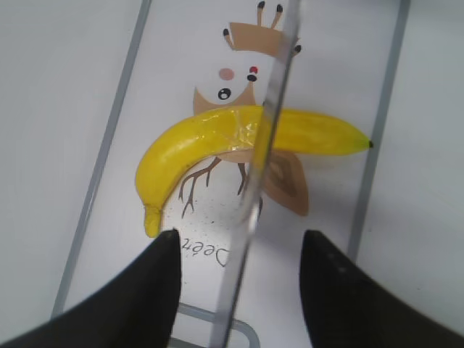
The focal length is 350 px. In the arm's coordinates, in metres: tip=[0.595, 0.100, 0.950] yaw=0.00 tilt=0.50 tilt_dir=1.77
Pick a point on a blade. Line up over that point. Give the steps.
Blade: pixel (242, 237)
Spot straight below the gripper: (259, 231)
Offset right in the picture ≈ -0.014 m
Offset up in the picture ≈ -0.004 m
Picture right, in the arm's axes = (cos(yaw), sin(yaw)) = (cos(0.00), sin(0.00)) = (1.000, 0.000)
Picture up, in the arm's axes = (-sin(yaw), cos(yaw)) = (0.000, 1.000)
Move = offset right * picture right + offset up * picture up = -0.014 * (1.000, 0.000) + (-0.004) * (0.000, 1.000) = (-0.014, -0.004) m
New position = tip + move = (0.595, 0.100) + (-0.014, -0.004) = (0.581, 0.096) m
Distance to move = sqrt((-0.014)^2 + (-0.004)^2) = 0.015 m
Lined up before moving (within 0.02 m)? 0.015 < 0.02, so yes
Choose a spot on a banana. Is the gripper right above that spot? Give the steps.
Banana: pixel (220, 130)
Spot straight below the gripper: (259, 231)
Offset right in the picture ≈ -0.028 m
Offset up in the picture ≈ 0.076 m
Picture right, in the arm's axes = (cos(yaw), sin(yaw)) = (cos(0.00), sin(0.00)) = (1.000, 0.000)
Picture up, in the arm's axes = (-sin(yaw), cos(yaw)) = (0.000, 1.000)
Move = offset right * picture right + offset up * picture up = -0.028 * (1.000, 0.000) + 0.076 * (0.000, 1.000) = (-0.028, 0.076) m
New position = tip + move = (0.595, 0.100) + (-0.028, 0.076) = (0.567, 0.176) m
Distance to move = sqrt((-0.028)^2 + 0.076^2) = 0.081 m
Lined up (within 0.02 m)? 0.081 >= 0.02, so no
